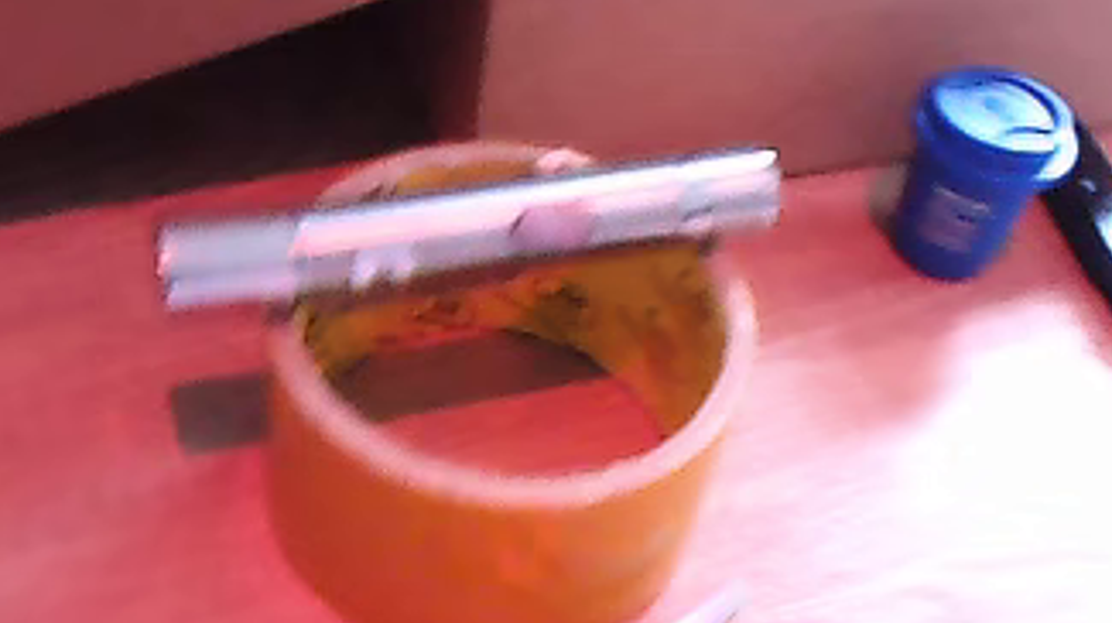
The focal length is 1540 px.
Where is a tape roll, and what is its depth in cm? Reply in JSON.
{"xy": [456, 559], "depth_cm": 25.5}
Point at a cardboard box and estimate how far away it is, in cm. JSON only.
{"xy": [686, 22], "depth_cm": 32.4}
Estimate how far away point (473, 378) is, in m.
0.321
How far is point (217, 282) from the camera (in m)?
0.241
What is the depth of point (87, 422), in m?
0.296
